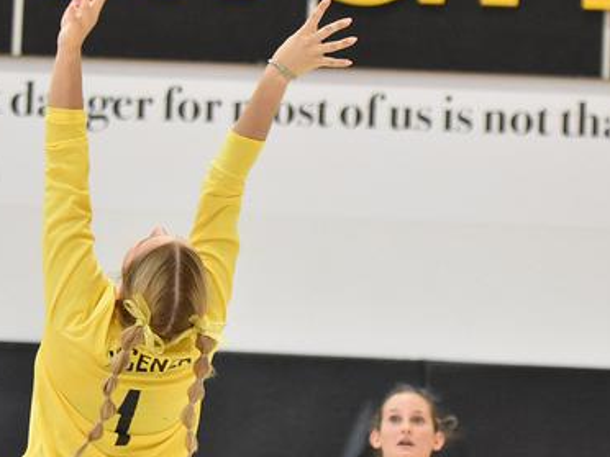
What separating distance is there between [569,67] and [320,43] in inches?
370

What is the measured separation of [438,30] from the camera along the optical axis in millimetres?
18644

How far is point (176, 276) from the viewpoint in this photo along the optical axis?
342 inches

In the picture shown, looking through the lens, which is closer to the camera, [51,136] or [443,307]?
[51,136]

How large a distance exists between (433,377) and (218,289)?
8.92 metres

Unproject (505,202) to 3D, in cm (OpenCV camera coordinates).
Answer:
(101, -13, 1864)

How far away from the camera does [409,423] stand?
1205 centimetres

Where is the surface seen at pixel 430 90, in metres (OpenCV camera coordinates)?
(0.63, -0.69, 18.64)

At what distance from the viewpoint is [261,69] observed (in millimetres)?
18628

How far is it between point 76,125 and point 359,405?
965cm

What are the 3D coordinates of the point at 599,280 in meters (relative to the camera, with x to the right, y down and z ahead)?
(1.48, 0.26, 18.62)

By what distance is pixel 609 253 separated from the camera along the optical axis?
18641 millimetres

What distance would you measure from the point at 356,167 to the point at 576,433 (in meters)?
1.75

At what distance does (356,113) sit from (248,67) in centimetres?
59

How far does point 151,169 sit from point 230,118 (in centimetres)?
47

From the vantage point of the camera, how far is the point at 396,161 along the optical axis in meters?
18.6

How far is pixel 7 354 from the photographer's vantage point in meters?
18.1

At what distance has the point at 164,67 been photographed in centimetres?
1861

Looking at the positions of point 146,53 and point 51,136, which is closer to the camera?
point 51,136

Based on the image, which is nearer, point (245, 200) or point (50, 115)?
point (50, 115)

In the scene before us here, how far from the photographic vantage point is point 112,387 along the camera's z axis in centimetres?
866
